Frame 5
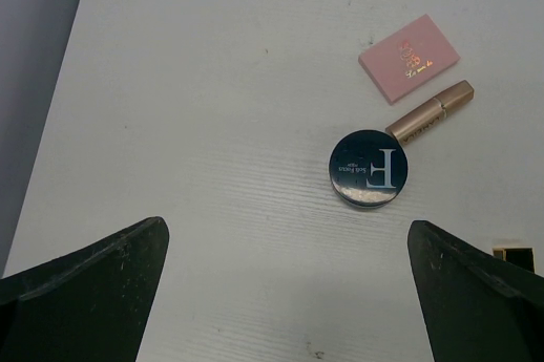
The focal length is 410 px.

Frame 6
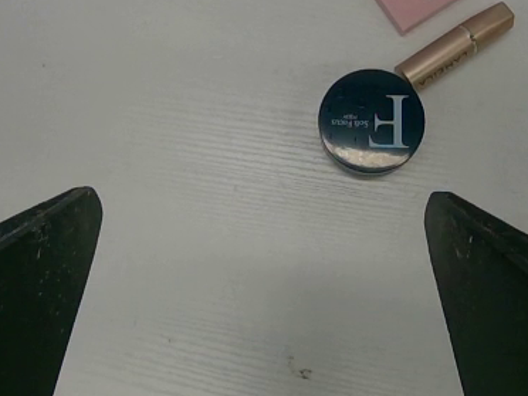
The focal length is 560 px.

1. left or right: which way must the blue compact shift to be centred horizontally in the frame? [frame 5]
Left
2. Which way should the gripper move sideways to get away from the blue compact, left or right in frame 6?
Left
